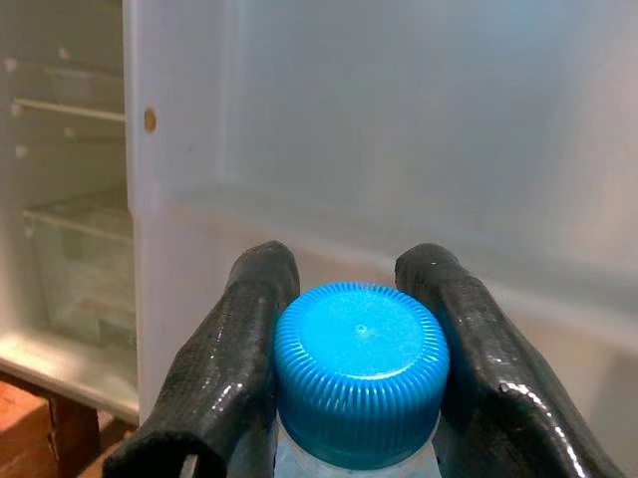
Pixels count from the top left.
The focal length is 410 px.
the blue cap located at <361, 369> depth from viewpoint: 6.1 cm.
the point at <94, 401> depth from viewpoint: 60.4 cm.
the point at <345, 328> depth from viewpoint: 6.9 cm.
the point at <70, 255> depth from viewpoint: 65.6 cm.
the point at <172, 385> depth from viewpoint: 5.7 cm.
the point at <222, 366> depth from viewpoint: 5.7 cm.
